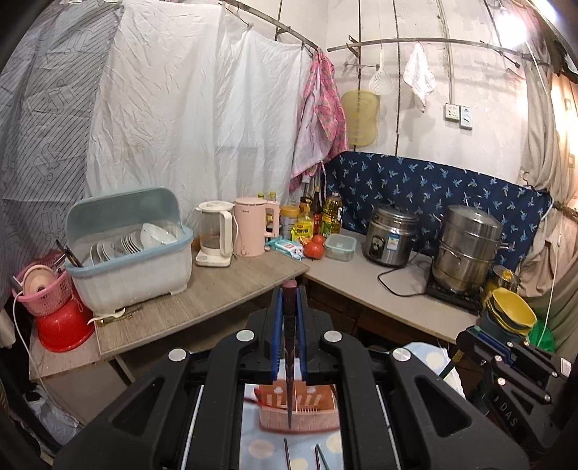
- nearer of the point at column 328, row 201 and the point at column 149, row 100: the point at column 149, row 100
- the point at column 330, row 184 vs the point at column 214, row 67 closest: the point at column 214, row 67
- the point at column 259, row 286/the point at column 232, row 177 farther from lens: the point at column 232, row 177
